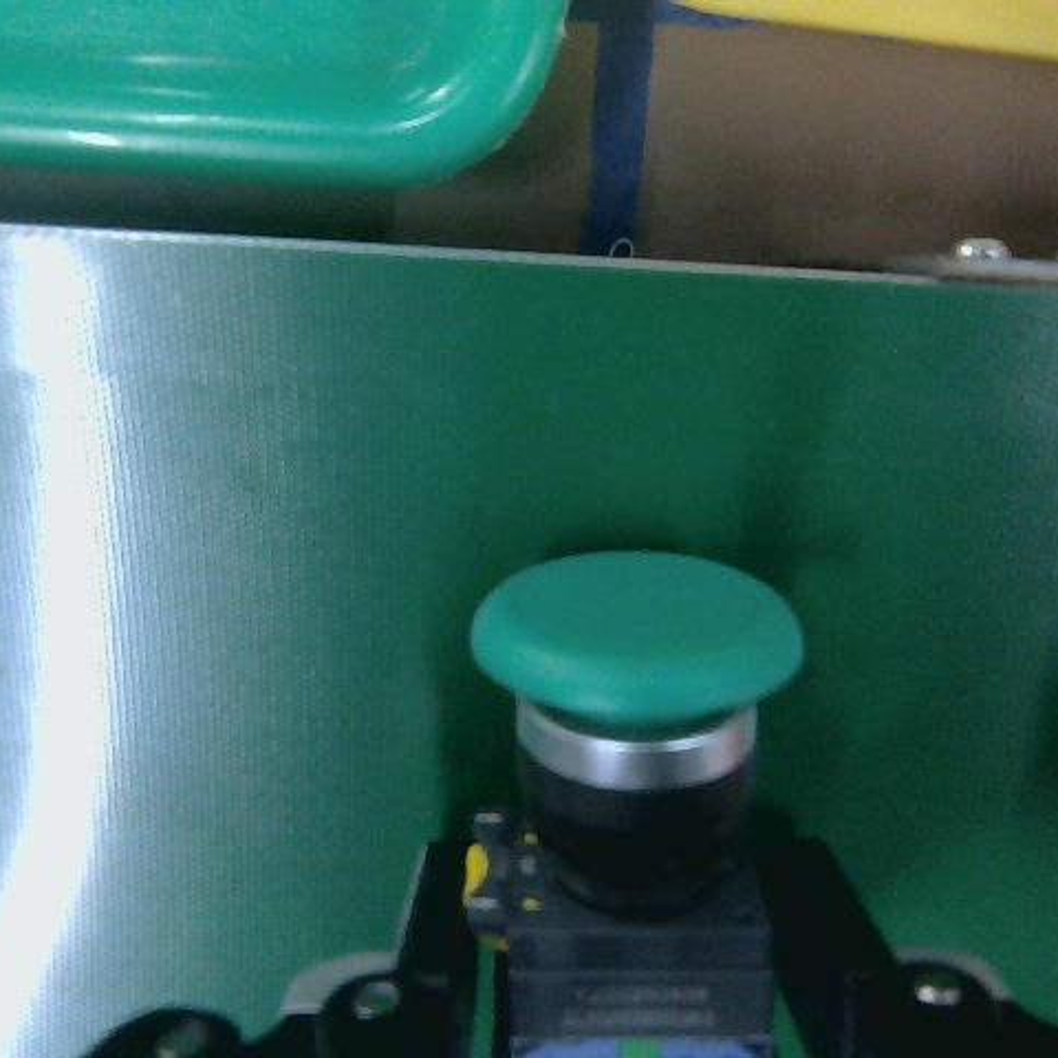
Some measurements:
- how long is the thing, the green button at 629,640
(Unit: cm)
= 4.0
